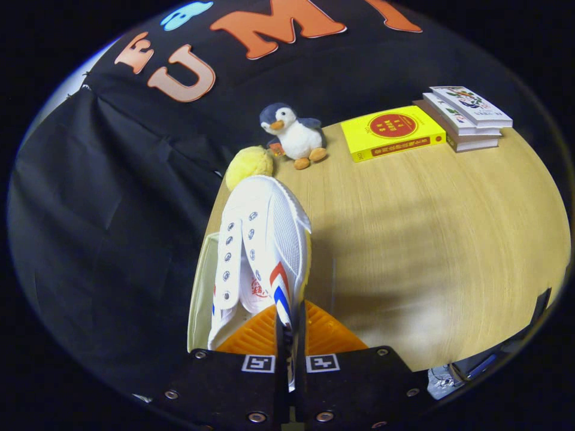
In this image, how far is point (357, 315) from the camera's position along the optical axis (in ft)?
0.932

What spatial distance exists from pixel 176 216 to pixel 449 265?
3.629 ft

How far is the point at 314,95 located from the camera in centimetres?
54.3

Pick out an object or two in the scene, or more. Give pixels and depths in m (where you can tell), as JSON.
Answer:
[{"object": "penguin plush", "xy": [293, 136], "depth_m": 0.490}, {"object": "white canvas shoe", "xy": [259, 239]}, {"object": "yellow book", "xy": [392, 131], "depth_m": 0.405}, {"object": "wooden table", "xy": [427, 239], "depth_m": 0.284}, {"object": "yellow plush ball", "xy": [249, 165], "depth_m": 0.538}]

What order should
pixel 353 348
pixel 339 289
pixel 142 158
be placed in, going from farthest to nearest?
pixel 142 158 > pixel 339 289 > pixel 353 348

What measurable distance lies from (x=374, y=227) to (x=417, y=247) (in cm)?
9.8

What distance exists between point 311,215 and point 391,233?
19.2 cm

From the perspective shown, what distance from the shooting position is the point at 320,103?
572 millimetres

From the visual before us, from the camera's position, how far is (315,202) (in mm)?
470

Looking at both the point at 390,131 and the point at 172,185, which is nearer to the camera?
the point at 390,131

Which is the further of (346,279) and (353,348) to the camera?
(346,279)

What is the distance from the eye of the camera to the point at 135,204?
73.5cm

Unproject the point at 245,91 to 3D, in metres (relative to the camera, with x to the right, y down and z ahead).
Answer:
(-0.154, -0.520, 0.566)

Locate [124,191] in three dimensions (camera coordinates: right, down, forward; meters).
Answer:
(-0.770, -0.143, 0.690)

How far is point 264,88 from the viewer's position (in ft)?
1.801

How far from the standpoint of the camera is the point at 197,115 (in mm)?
708

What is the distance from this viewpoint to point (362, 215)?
38.5 centimetres

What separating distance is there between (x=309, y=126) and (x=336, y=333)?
521mm
